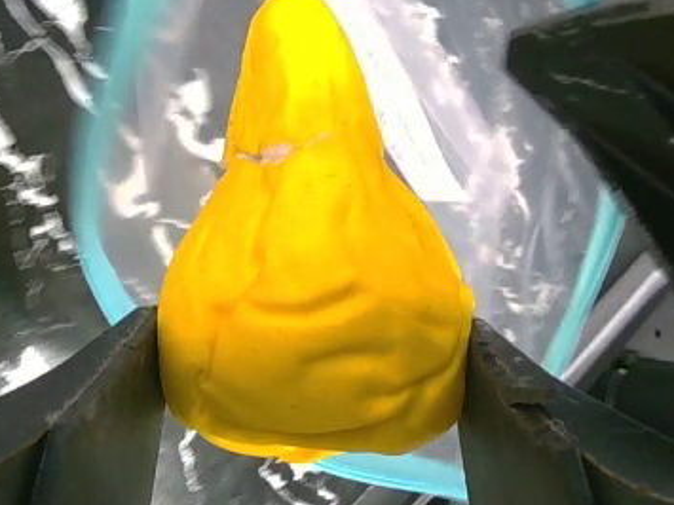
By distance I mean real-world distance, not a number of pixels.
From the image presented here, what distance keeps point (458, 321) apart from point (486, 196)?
280 millimetres

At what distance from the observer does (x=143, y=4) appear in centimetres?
29.5

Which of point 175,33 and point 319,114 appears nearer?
point 319,114

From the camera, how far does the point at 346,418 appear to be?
0.423 ft

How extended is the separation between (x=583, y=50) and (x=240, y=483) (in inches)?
9.28

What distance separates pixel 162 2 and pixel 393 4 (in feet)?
0.405

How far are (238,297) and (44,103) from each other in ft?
0.590

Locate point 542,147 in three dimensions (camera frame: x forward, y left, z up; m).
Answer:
(0.432, -0.119, 0.061)

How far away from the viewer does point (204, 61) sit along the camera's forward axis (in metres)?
0.310

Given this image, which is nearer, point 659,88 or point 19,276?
point 659,88

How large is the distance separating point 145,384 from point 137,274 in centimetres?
17.3

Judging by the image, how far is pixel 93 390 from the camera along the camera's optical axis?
0.102 metres

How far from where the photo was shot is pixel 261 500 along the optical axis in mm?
324

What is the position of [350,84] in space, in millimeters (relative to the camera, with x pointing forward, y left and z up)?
(146, -3, 33)

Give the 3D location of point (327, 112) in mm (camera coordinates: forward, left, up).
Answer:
(142, 2, 27)

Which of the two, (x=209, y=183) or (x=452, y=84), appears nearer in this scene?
(x=209, y=183)

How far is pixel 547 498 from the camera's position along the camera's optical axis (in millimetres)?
92

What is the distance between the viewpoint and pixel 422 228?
5.45 inches

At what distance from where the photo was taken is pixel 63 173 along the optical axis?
27.7cm

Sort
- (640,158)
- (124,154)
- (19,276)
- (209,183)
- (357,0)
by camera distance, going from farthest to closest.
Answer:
(357,0) > (209,183) > (124,154) > (19,276) > (640,158)

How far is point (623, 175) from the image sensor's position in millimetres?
162

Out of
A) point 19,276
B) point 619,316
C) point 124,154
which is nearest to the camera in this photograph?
point 19,276

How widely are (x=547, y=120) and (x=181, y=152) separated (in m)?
0.231
